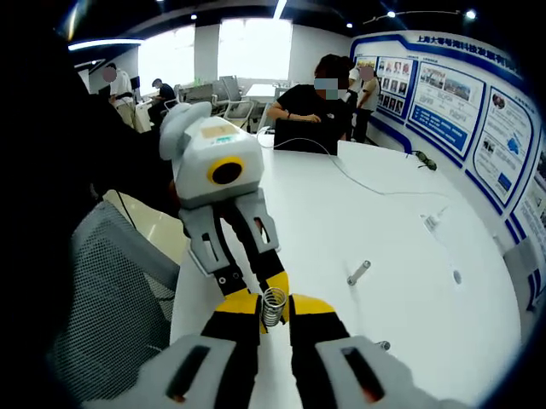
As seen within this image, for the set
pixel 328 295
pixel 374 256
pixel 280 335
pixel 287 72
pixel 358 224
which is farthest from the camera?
pixel 287 72

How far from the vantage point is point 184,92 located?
327.6 centimetres

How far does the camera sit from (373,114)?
9.364 feet

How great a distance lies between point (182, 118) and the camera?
109mm

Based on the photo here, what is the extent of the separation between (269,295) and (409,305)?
28.0 cm

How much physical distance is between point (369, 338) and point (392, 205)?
0.353 m

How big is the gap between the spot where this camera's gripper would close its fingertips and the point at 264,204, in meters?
0.084

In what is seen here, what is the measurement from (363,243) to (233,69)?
467.4 cm

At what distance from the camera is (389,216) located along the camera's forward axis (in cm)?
38.4

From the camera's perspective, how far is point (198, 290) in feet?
0.762

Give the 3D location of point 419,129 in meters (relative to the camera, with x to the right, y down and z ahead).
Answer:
(2.046, -1.169, 1.754)

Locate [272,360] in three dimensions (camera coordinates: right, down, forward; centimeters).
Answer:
(-0.4, 18.9, 16.9)

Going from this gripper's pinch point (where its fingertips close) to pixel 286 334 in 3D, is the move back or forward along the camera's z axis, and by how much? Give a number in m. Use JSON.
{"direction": "forward", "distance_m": 0.072}

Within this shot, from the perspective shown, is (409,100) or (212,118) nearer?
(212,118)

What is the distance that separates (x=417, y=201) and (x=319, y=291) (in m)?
0.460

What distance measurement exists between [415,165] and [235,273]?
37.04 inches

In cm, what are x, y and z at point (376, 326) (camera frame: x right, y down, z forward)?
(15.3, 17.6, 19.9)

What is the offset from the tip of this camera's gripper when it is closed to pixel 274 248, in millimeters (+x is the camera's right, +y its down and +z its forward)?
(-6, -28, 33)

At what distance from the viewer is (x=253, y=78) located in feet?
11.387

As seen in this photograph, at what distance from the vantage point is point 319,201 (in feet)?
1.318

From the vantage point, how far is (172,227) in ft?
4.328

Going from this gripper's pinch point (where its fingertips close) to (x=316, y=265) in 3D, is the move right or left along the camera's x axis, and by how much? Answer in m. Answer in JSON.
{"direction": "right", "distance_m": 0.063}

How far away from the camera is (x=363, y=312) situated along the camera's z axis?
219mm

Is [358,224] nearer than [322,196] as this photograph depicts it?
Yes

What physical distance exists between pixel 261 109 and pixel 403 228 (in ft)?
6.999

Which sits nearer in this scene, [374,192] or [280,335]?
[280,335]

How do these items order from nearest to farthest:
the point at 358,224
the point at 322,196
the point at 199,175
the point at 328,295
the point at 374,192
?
the point at 199,175, the point at 328,295, the point at 358,224, the point at 322,196, the point at 374,192
